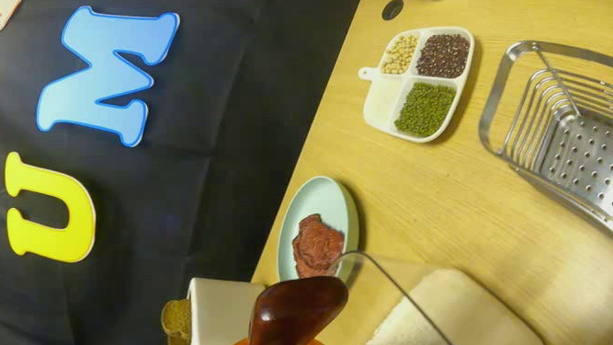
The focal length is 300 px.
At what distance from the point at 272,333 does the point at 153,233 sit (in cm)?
73.1

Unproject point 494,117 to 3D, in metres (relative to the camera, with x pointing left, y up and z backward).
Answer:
(-0.173, 0.063, -0.227)

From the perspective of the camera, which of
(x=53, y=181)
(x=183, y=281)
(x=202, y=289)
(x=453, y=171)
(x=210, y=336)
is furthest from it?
(x=183, y=281)

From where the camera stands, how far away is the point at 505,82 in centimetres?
21.8

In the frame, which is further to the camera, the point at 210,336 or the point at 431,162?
the point at 210,336

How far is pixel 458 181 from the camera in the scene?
256 millimetres

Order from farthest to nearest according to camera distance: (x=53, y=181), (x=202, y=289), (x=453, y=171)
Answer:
1. (x=53, y=181)
2. (x=202, y=289)
3. (x=453, y=171)

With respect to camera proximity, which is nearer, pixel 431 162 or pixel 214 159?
pixel 431 162

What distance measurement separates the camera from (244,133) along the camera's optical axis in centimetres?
67.4

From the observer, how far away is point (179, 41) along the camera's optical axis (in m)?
0.566

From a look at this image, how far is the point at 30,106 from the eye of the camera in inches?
19.42

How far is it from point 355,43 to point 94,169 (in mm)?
676

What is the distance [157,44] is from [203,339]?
67.6 cm

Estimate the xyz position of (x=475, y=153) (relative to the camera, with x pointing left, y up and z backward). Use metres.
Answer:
(-0.157, 0.025, -0.243)

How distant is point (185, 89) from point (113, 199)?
0.360m

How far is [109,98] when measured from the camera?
1.848 feet

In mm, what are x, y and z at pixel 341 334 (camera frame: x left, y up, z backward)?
(-49, -223, -314)

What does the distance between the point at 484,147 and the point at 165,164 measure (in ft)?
2.115

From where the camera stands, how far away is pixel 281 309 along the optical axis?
0.082 meters

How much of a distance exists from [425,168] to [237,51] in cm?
51.2

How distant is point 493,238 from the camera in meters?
0.202

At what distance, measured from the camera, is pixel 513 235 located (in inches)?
7.31
